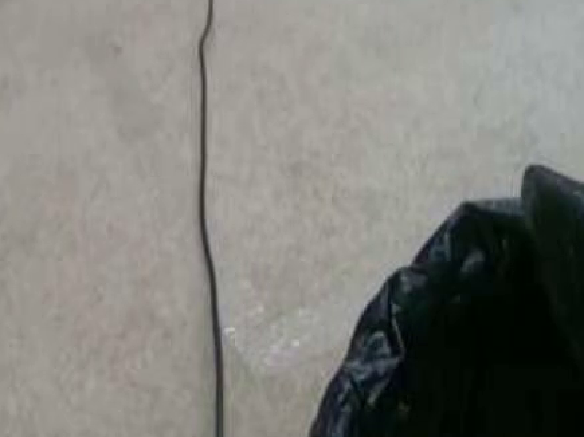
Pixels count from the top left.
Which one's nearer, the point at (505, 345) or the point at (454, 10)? the point at (505, 345)
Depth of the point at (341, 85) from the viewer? roughly 84.3cm
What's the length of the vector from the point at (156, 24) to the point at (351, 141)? roughly 34.8cm
